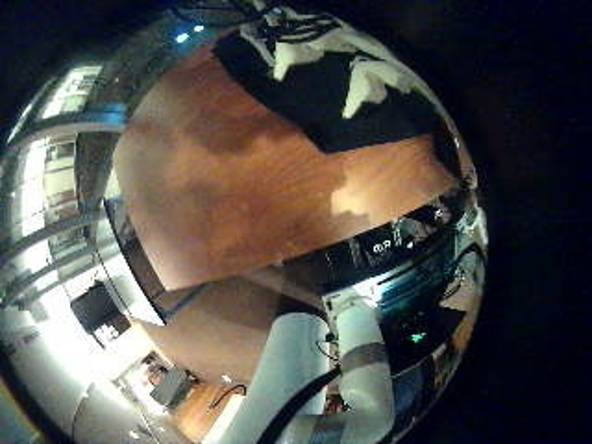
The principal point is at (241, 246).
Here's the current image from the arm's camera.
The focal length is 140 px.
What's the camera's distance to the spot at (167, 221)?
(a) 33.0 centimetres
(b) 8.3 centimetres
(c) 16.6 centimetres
a
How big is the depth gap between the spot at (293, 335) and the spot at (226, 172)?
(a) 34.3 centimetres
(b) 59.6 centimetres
b
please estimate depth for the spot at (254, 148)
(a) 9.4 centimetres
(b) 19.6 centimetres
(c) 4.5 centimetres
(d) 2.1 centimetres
b
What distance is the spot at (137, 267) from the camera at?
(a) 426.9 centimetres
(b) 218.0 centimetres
b
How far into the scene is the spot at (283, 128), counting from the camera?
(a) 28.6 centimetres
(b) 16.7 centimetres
b
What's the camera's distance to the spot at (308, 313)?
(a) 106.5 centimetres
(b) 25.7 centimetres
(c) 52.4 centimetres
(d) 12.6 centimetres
a
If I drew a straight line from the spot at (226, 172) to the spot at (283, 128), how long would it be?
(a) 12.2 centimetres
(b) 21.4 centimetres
a
